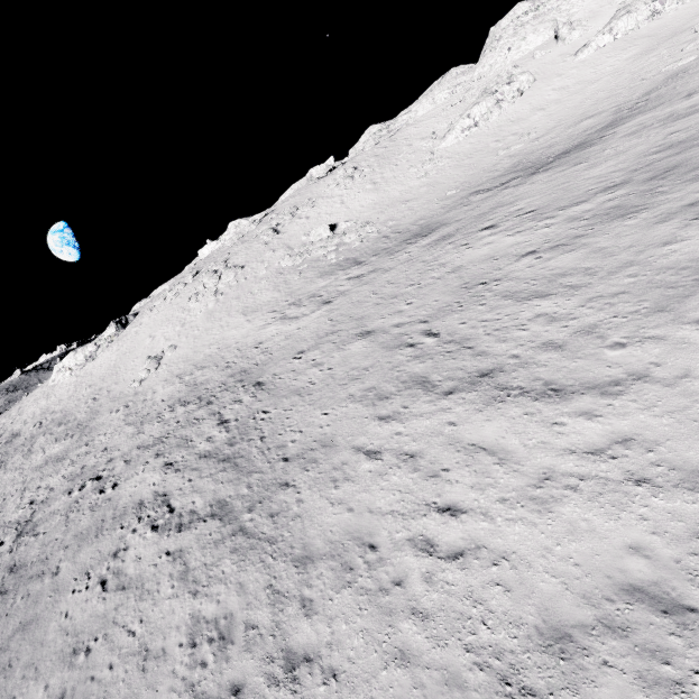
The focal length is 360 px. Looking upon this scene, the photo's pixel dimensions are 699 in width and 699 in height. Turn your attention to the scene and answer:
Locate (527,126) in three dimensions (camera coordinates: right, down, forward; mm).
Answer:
(17674, -22159, 35560)

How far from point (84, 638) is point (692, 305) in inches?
780

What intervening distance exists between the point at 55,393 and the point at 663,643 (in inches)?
2324

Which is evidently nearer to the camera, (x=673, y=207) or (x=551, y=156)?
(x=673, y=207)

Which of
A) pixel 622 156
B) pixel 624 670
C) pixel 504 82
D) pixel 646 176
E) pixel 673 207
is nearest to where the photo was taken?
pixel 624 670

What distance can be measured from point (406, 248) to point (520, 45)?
42319 mm

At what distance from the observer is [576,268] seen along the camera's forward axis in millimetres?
13802

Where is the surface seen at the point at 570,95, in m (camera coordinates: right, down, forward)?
(21.42, -24.61, 34.78)

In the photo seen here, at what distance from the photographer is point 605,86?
32.3m

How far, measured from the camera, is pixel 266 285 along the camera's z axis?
35.5m

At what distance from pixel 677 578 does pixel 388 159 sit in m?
48.6

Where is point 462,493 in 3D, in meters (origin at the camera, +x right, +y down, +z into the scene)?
(2.83, 3.60, 9.02)

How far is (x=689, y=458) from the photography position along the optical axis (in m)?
7.29

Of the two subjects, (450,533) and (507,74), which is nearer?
(450,533)

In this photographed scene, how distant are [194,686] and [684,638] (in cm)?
955

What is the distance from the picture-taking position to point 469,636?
6.71m

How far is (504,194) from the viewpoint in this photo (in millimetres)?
25395

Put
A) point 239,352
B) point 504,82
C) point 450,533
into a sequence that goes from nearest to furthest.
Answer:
1. point 450,533
2. point 239,352
3. point 504,82

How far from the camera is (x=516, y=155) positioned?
32.2 metres

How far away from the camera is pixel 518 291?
1456 centimetres

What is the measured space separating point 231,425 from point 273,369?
13.7 ft

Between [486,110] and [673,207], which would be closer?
[673,207]

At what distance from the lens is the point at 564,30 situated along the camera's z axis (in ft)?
132
